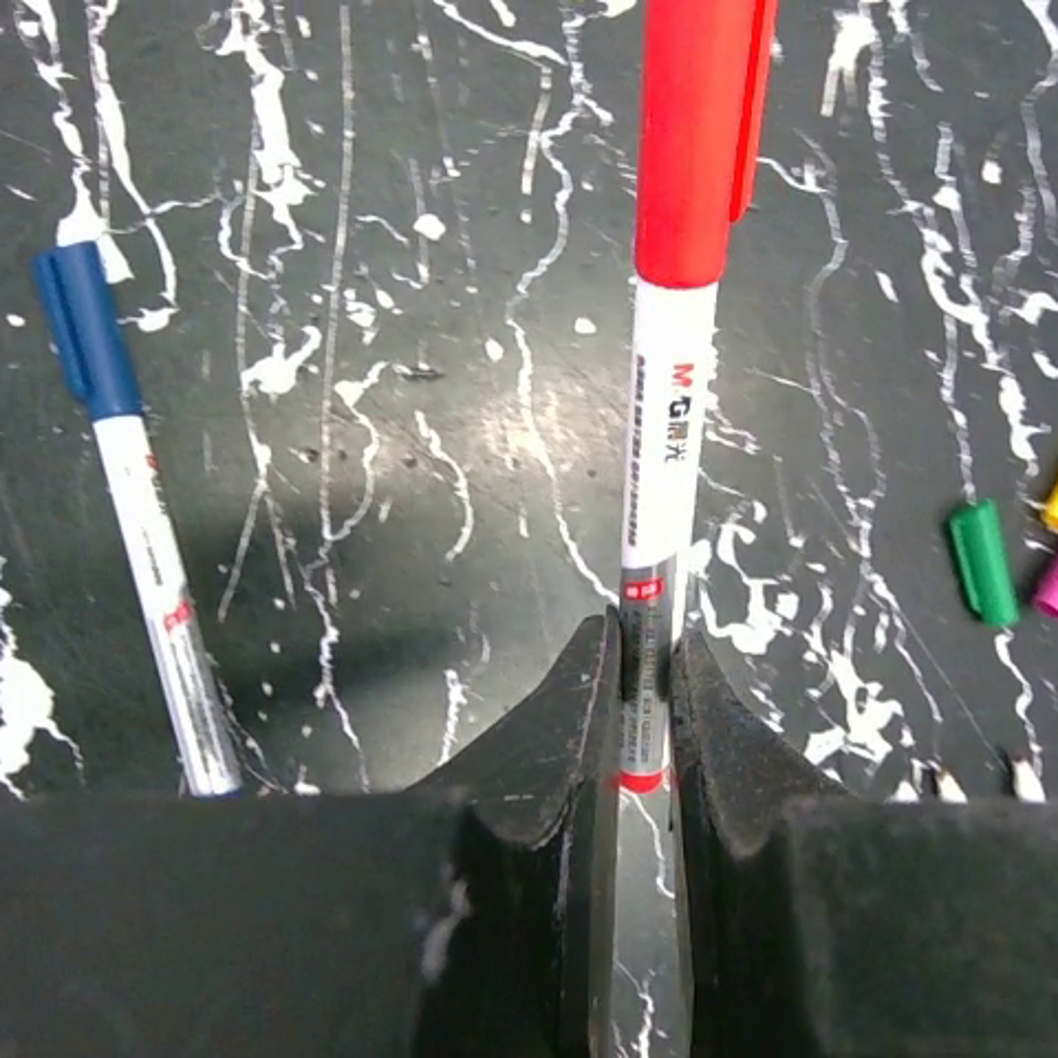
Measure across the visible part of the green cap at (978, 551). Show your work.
Real span ≈ 4.3 cm
Edge pixels: (967, 502), (997, 629)
Span in pixels = √((997 - 967)² + (629 - 502)²) = 130 px
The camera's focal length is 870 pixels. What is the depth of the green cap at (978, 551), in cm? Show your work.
Distance = focal length · real span / span in pixels = 870 · 4.3 / 130 = 28.8 cm
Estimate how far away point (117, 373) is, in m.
0.197
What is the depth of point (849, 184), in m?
0.272
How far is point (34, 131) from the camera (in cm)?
19.8
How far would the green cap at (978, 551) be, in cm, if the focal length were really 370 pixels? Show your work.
Distance = focal length · real span / span in pixels = 370 · 4.3 / 130 = 12.2 cm
